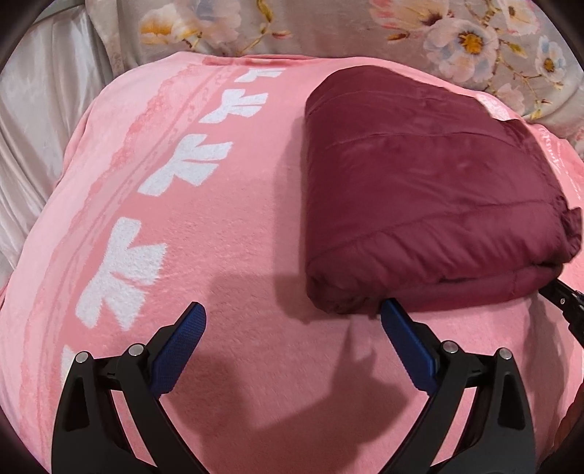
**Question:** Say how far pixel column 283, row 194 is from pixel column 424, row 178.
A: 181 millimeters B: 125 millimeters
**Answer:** B

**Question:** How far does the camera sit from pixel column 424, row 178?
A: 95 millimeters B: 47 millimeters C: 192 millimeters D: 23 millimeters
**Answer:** A

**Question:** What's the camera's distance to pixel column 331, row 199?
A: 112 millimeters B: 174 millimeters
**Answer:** A

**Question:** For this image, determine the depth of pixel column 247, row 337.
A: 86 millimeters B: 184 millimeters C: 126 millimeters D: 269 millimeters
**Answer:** C

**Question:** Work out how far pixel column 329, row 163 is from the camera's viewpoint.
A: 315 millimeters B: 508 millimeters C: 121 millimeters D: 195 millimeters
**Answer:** C

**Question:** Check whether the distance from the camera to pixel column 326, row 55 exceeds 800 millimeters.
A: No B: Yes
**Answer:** A

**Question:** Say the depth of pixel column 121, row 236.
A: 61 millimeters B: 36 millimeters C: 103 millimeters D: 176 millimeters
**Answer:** D

